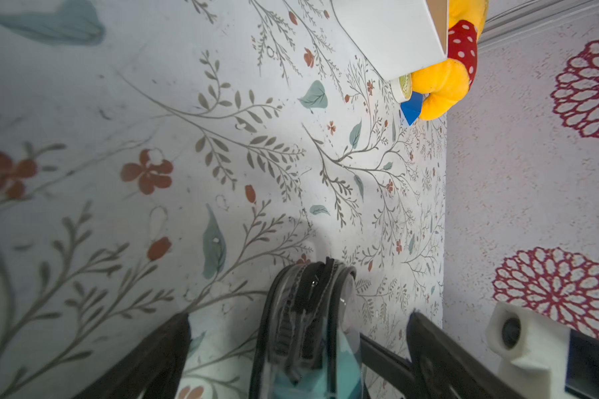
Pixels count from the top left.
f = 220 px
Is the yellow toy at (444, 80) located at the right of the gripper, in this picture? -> yes
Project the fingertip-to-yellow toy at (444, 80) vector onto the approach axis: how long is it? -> 26.4 cm
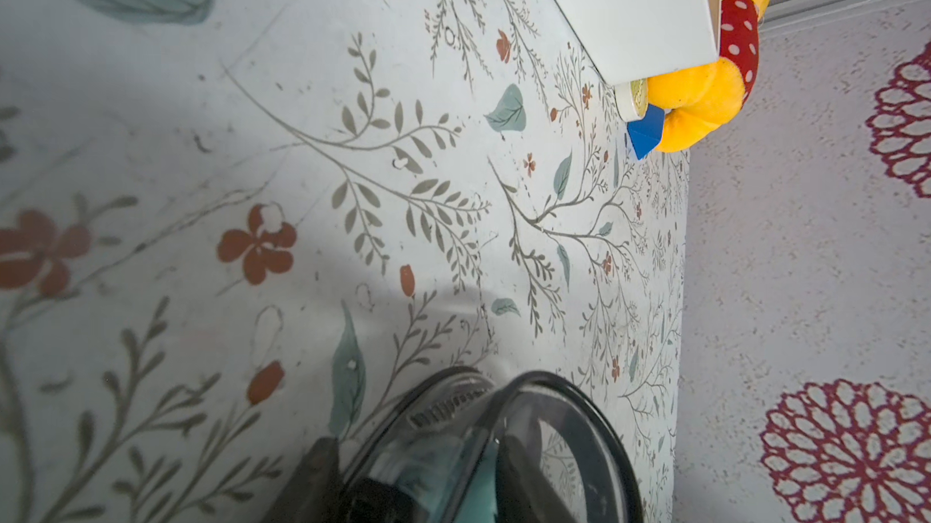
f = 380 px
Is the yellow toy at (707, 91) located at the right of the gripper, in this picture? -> yes
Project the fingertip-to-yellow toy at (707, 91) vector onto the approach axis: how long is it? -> 25.3 cm
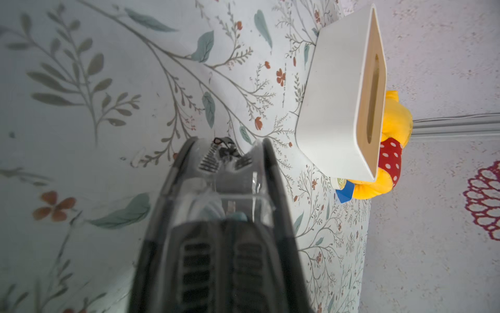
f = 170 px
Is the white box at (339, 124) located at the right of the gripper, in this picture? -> yes
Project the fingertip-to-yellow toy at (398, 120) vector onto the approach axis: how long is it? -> 24.7 cm
